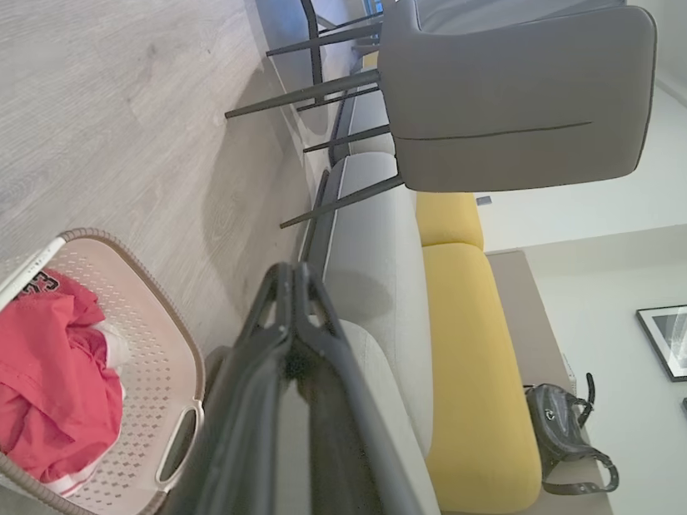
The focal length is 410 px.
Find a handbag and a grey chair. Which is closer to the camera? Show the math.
Handbag: at (563, 436), depth ≈ 149.3 cm
Grey chair: at (514, 95), depth ≈ 85.8 cm
Compare the depths: 85.8 < 149.3
Closer to the camera: grey chair
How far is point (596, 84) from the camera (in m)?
0.782
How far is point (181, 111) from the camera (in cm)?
88.1
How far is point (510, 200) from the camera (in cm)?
262.6
